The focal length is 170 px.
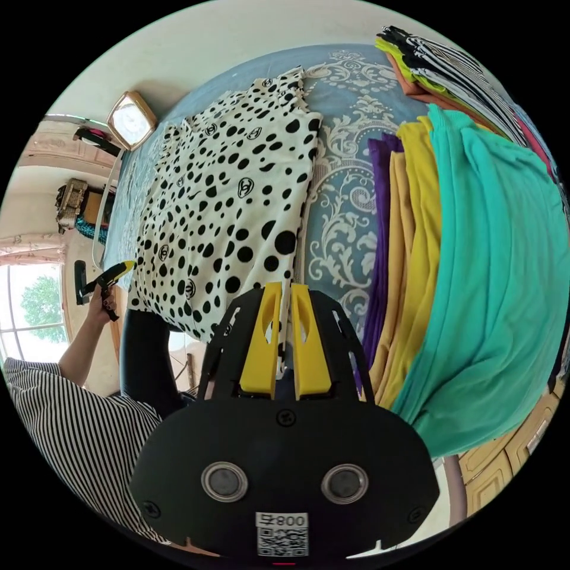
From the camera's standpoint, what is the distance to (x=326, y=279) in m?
0.238

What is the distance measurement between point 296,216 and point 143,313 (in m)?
0.608

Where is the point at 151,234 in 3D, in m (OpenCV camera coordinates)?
(-0.438, -0.180, 0.412)

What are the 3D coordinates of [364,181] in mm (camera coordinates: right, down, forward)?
(120, -169, 211)

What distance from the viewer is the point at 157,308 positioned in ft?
1.309

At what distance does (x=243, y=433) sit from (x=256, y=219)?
287 millimetres

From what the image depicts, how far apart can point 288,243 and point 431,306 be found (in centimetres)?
20.1

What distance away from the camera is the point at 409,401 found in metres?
0.102

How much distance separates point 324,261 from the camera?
0.782ft

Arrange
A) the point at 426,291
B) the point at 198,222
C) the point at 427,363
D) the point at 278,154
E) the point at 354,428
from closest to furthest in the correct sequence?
the point at 354,428 < the point at 427,363 < the point at 426,291 < the point at 278,154 < the point at 198,222

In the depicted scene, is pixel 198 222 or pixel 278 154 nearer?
pixel 278 154

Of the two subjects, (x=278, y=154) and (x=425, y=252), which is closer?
(x=425, y=252)

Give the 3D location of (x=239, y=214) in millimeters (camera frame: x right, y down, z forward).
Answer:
(-89, -141, 284)

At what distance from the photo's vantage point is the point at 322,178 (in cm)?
23.5

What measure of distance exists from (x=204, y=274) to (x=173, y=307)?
0.145 meters

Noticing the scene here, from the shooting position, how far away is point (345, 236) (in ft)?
0.743

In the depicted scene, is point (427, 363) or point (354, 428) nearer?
point (354, 428)

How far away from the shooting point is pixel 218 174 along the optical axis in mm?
308

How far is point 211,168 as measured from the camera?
0.316 metres

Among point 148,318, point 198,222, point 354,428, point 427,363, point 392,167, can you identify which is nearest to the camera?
point 354,428

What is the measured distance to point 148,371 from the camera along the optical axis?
1.340 feet

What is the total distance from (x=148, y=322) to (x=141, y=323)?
1.19 inches

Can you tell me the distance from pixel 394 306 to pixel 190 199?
47.4 cm
